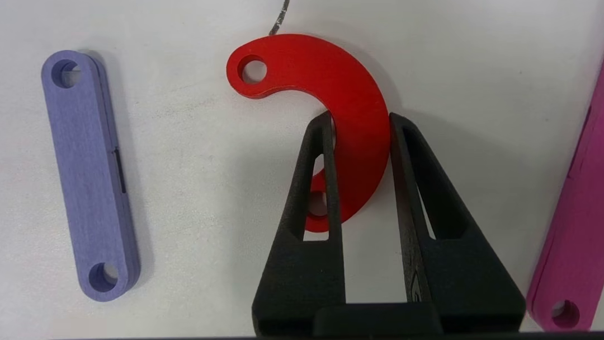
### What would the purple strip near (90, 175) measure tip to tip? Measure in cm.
About 8.7 cm.

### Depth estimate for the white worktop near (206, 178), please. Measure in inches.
About 5.0 in.

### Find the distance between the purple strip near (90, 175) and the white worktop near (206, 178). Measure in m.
About 0.039 m.

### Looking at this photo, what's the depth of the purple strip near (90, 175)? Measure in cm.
About 12.3 cm.

